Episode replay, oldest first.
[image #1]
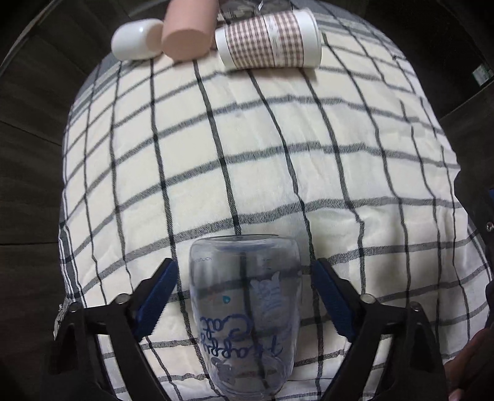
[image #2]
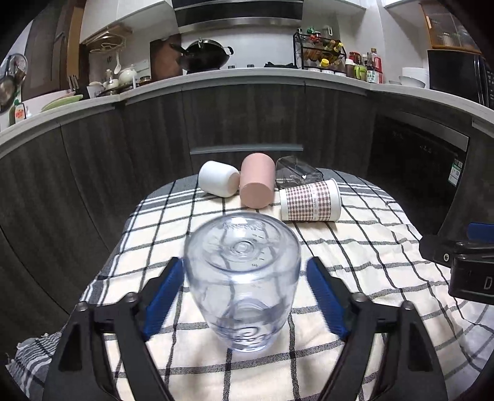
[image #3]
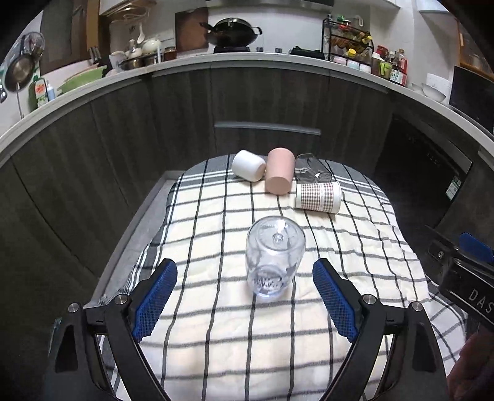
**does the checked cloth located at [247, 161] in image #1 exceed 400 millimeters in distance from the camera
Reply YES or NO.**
NO

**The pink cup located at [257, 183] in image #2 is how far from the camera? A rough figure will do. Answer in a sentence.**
The depth of the pink cup located at [257, 183] in image #2 is 313 millimeters.

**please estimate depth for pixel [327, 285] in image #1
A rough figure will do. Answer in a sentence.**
Pixel [327, 285] in image #1 appears at a camera distance of 85 millimeters.

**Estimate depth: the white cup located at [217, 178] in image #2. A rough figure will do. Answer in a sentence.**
Relative to the camera, the white cup located at [217, 178] in image #2 sits at a depth of 354 millimeters.

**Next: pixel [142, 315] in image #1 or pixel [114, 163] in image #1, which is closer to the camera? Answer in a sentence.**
Between pixel [142, 315] in image #1 and pixel [114, 163] in image #1, the one that comes first in depth is pixel [142, 315] in image #1.

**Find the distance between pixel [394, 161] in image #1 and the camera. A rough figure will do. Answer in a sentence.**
In camera coordinates, pixel [394, 161] in image #1 has a depth of 142 millimeters.

